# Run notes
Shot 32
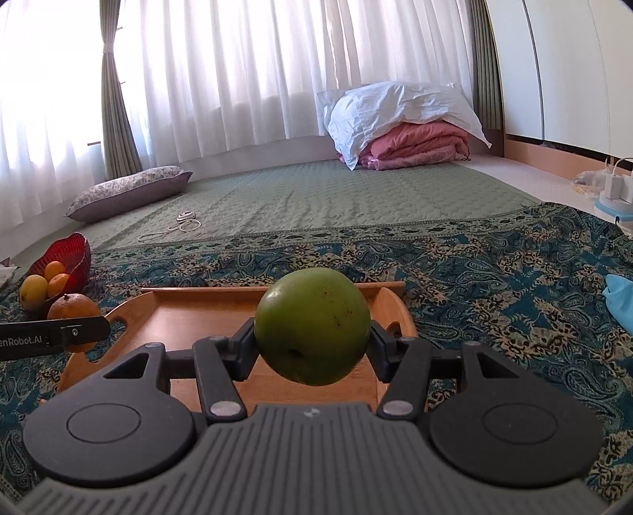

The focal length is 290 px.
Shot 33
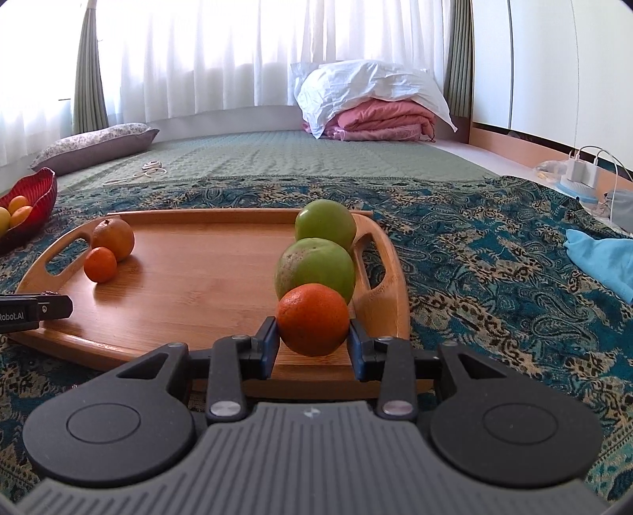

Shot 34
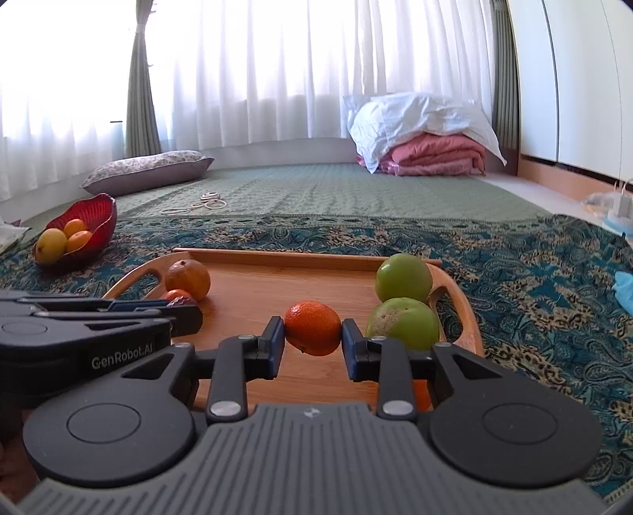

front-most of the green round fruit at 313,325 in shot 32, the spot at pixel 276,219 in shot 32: green round fruit at 313,325 in shot 32
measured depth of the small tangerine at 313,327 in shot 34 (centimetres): 14
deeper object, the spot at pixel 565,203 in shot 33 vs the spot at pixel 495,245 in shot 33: spot at pixel 565,203 in shot 33
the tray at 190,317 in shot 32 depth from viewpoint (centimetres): 35
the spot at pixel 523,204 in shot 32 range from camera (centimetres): 62
